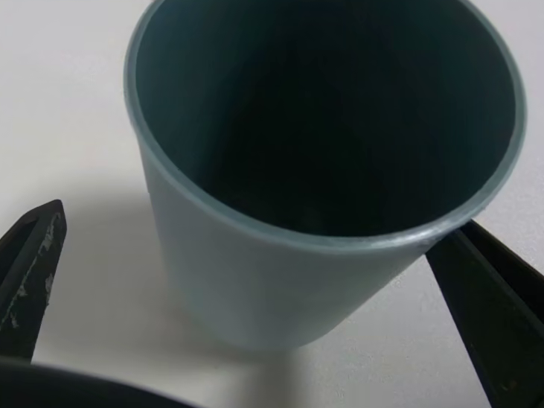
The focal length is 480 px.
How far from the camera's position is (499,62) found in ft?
0.30

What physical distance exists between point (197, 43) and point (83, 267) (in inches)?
4.00

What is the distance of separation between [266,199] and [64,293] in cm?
8.3

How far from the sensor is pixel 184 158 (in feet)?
0.45

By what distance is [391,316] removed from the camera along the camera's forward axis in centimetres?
18.1

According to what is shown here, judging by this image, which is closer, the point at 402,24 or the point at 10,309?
the point at 10,309

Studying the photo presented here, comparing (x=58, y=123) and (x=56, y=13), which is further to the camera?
(x=56, y=13)

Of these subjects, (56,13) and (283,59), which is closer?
(283,59)

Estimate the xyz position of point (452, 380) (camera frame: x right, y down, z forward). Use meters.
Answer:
(0.061, 0.061, 0.173)

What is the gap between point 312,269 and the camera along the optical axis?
0.08 metres

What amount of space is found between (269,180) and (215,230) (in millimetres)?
98

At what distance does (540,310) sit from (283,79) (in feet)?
0.27

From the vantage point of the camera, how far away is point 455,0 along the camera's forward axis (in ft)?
0.33

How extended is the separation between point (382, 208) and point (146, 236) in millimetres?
89

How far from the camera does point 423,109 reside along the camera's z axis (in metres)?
0.12

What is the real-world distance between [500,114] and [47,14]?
0.718 feet

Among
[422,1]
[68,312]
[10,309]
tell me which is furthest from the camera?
[68,312]

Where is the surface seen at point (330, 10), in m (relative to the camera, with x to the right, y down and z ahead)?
(0.013, -0.045, 0.117)

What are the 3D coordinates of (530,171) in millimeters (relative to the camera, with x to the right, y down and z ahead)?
(107, -13, 220)

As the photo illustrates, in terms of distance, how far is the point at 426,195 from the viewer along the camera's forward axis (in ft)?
0.39

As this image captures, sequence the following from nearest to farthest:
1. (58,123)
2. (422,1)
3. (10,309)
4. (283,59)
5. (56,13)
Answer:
(10,309), (422,1), (283,59), (58,123), (56,13)

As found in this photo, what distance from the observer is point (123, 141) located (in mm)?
199

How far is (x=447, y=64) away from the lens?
0.11m
